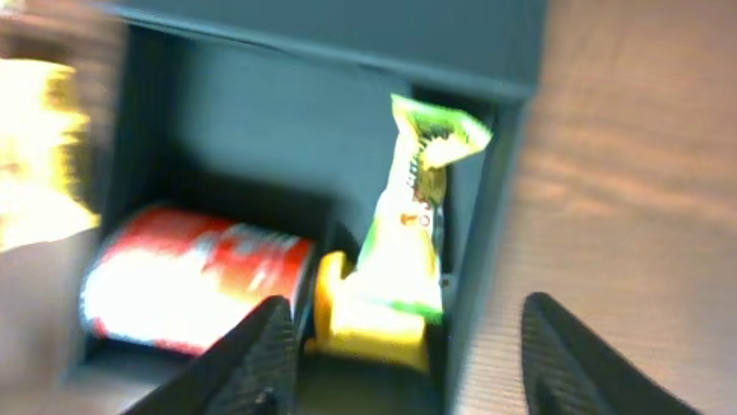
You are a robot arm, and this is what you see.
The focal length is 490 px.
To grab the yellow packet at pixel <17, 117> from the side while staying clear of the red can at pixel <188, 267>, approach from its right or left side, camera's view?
Left
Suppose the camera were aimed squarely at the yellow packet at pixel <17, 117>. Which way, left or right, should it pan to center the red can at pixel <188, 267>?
Right
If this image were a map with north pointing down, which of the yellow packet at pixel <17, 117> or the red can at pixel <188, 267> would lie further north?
The red can
